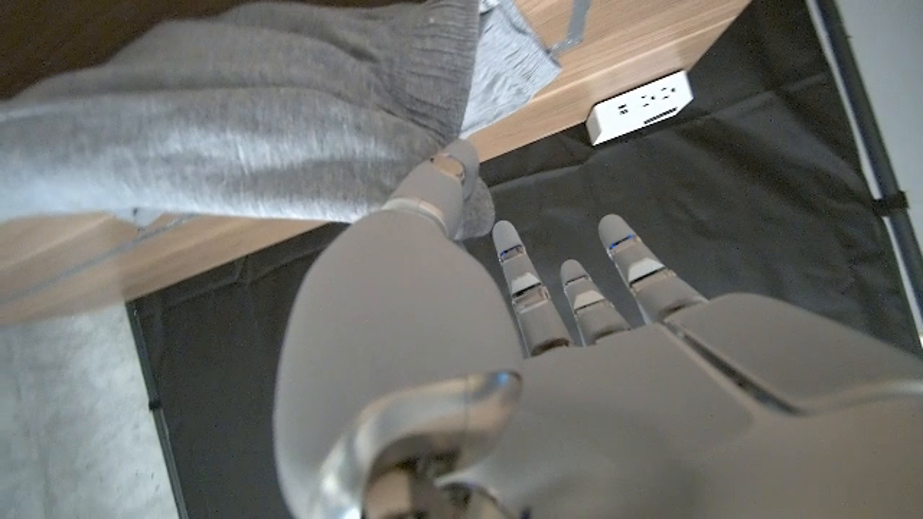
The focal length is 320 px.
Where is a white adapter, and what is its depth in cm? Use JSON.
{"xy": [643, 105], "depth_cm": 52.0}
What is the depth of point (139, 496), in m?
0.831
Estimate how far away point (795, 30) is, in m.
0.507
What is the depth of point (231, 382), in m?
0.786
